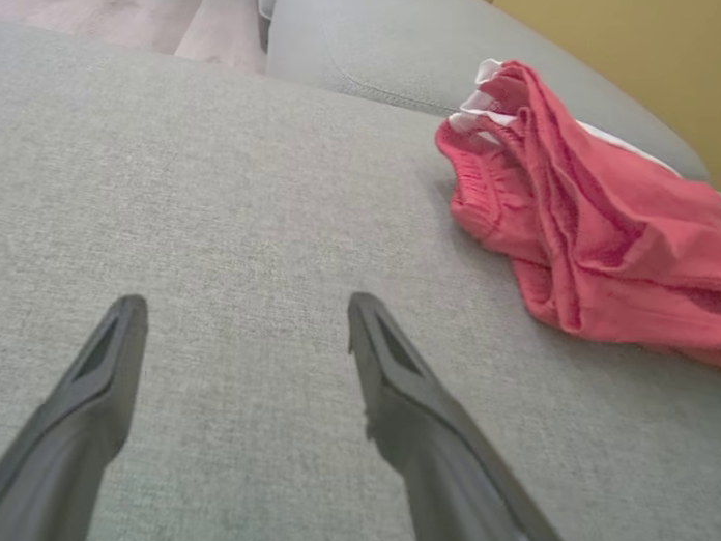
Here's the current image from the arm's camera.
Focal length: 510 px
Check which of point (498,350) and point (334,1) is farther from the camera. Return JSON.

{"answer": "point (334,1)"}

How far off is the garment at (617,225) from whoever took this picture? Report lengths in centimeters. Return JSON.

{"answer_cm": 22.1}

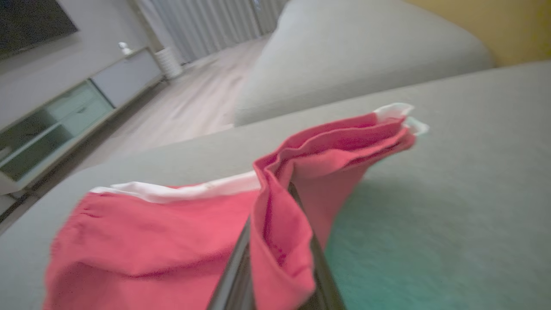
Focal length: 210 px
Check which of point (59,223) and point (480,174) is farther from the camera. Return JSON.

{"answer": "point (59,223)"}

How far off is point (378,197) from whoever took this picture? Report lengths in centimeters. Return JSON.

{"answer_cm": 15.8}

